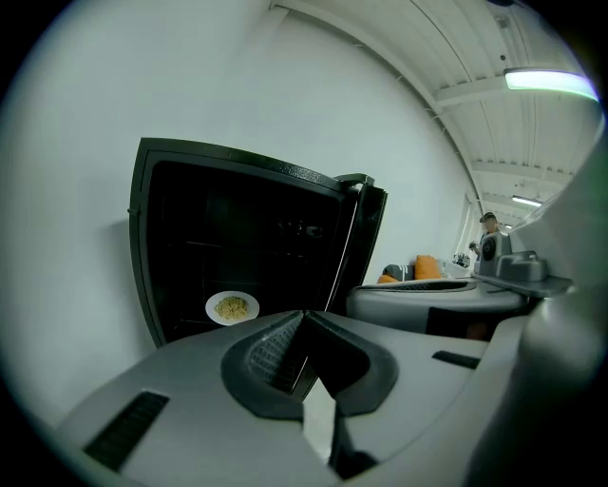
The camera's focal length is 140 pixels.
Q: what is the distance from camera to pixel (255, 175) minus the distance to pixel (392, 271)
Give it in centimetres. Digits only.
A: -123.5
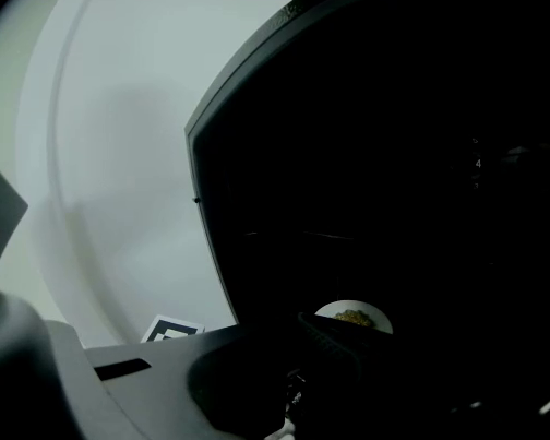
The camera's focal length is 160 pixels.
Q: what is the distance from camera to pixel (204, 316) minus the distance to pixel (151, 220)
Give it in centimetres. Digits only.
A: 9.1
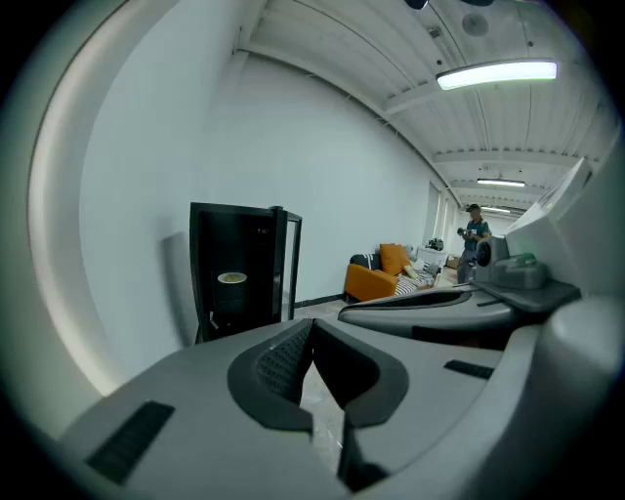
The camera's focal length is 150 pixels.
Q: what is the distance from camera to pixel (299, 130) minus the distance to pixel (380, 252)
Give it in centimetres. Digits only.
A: -85.0
